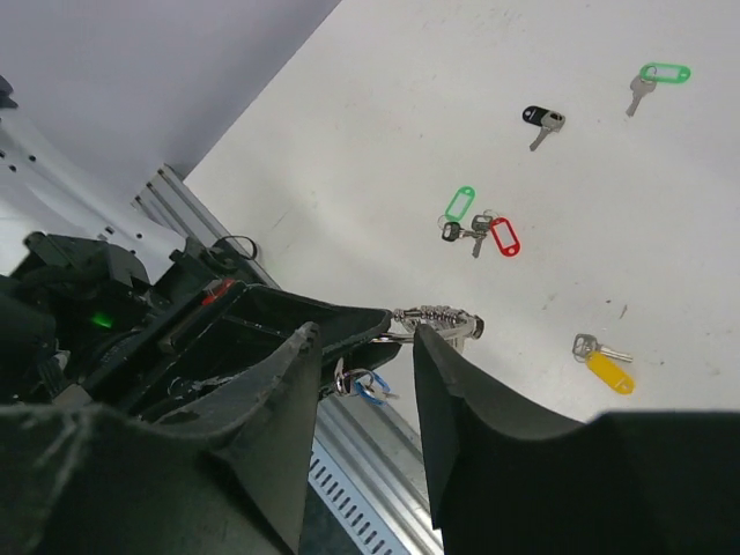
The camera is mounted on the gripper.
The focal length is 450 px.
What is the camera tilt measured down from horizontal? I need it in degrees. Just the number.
62
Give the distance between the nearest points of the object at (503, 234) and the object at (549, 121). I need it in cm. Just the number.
9.0
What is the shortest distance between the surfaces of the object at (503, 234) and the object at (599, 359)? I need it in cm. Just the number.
10.8
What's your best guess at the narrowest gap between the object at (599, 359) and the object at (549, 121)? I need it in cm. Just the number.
22.1
